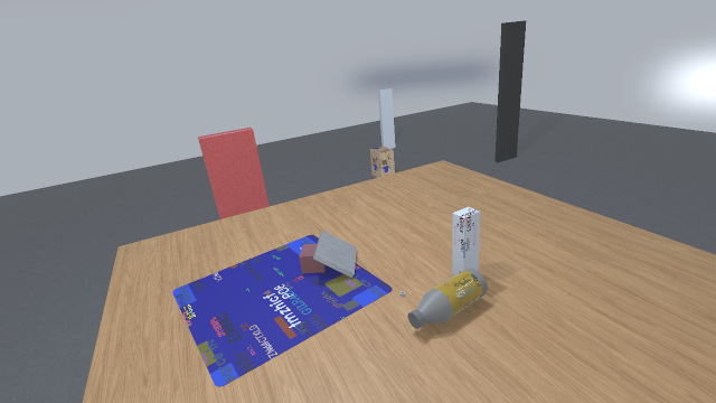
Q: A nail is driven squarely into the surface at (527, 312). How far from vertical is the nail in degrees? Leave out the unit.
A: 0
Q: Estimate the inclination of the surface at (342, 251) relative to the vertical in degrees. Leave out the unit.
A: 55
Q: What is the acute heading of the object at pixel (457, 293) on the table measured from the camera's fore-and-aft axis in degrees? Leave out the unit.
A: 57
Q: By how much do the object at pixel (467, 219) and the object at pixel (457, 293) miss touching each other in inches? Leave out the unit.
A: 0.9
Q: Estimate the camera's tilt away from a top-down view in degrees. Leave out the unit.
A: 67
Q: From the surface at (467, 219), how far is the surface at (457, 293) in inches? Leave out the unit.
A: 5.9
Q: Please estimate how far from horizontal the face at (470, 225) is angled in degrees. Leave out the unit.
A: 90
